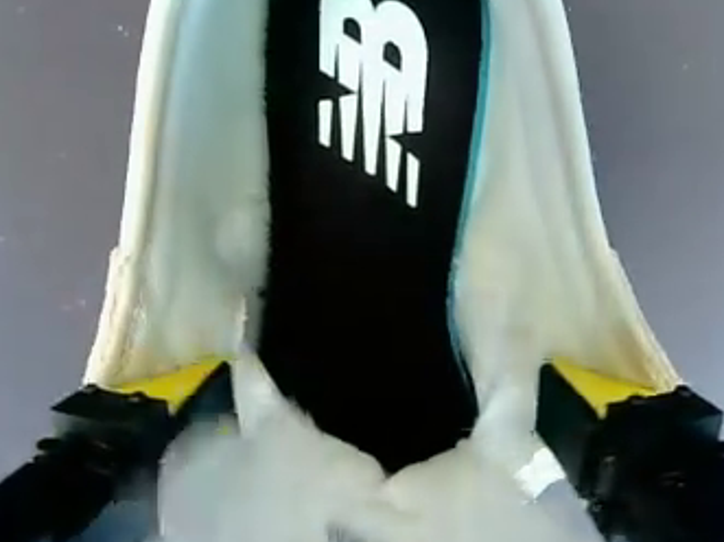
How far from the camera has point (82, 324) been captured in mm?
200

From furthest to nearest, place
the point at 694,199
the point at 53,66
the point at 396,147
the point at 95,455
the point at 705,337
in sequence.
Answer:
the point at 705,337 → the point at 694,199 → the point at 53,66 → the point at 396,147 → the point at 95,455

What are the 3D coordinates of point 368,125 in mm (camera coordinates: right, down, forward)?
(2, -39, 120)

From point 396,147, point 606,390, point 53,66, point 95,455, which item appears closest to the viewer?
point 95,455

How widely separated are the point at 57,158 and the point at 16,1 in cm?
7.2

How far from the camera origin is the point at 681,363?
211mm

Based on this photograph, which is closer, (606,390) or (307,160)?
(606,390)

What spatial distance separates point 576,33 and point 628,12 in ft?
0.083

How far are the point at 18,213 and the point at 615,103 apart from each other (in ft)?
0.863

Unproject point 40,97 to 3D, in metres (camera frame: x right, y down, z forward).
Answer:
(-0.135, -0.065, 0.147)

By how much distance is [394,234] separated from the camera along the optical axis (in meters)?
0.130

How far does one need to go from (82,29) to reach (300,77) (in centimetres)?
10.0

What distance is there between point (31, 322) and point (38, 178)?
0.283 ft

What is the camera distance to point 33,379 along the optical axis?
223 millimetres

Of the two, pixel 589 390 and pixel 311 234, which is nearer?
pixel 589 390

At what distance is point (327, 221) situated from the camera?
0.439 feet

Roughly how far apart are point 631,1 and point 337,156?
12.5 centimetres

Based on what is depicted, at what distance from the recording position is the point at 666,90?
0.143 meters

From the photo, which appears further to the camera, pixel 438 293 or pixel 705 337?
pixel 705 337

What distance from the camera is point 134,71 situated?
0.470ft

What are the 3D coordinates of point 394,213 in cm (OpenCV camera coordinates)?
(0.9, -1.6, 12.9)

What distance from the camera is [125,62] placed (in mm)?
142

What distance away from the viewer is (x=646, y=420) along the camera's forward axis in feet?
0.231
